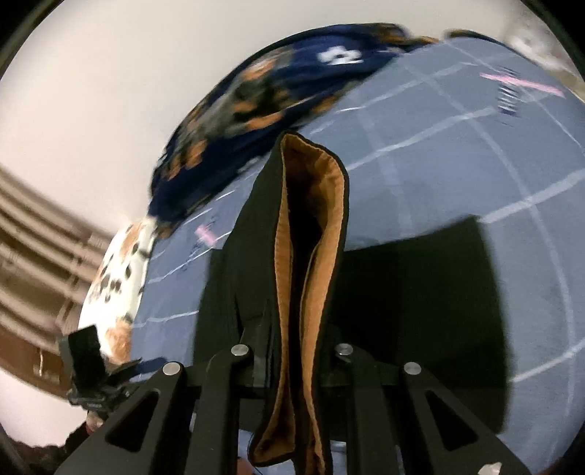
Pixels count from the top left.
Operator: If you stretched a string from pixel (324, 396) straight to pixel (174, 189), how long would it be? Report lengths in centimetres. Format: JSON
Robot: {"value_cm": 56.6}
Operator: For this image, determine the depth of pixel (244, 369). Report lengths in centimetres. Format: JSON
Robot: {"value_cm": 7.6}
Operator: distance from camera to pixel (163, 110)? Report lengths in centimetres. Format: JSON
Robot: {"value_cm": 47.0}
